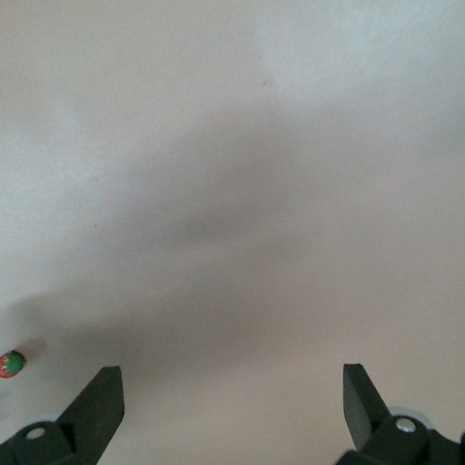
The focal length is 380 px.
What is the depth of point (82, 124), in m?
0.39
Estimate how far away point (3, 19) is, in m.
0.36
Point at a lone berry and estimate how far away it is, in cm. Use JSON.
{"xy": [10, 363], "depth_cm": 50.0}
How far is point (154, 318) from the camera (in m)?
0.47
